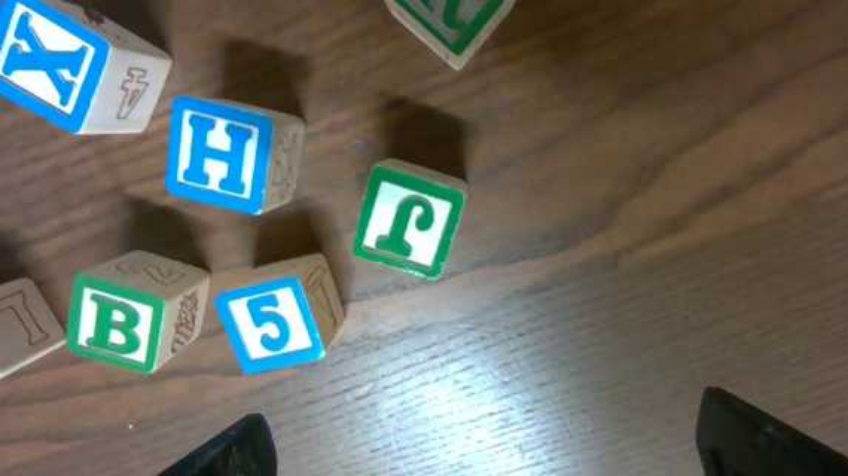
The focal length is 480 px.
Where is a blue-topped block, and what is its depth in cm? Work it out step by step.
Pixel: (234, 153)
Opposite edges: (224, 206), (241, 104)
Size in the image = sqrt((241 - 224)^2 + (206 - 104)^2) = 103 px
True size: about 3.1 cm
Distance from the camera = focal length * true size / size in the image = 480 * 3.1 / 103 = 14.4 cm
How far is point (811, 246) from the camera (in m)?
0.18
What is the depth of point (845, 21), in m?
0.16
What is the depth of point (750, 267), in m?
0.19
